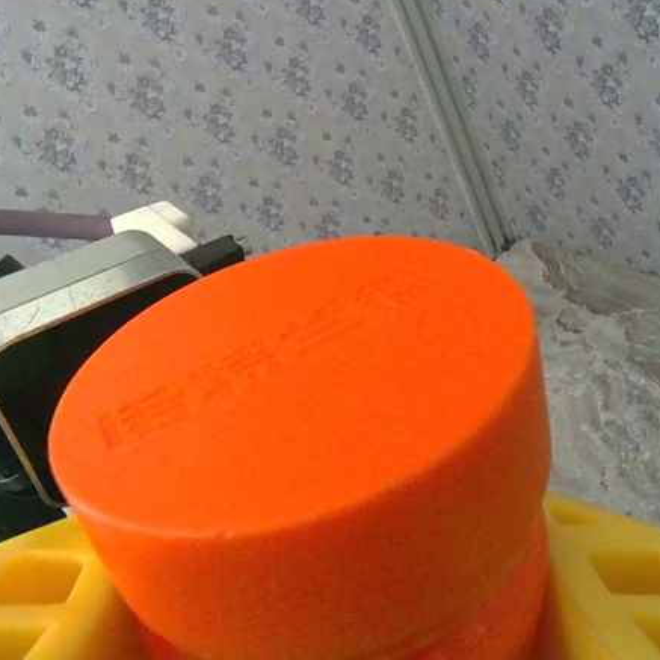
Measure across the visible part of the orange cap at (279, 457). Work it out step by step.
Physical span ≈ 4.5 cm
Edges: (60, 485), (547, 423)
Span in the image = √((547 - 60)² + (485 - 423)²) = 491 px
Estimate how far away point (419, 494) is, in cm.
4.5
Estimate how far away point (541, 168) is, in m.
0.77
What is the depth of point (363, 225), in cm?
83.7
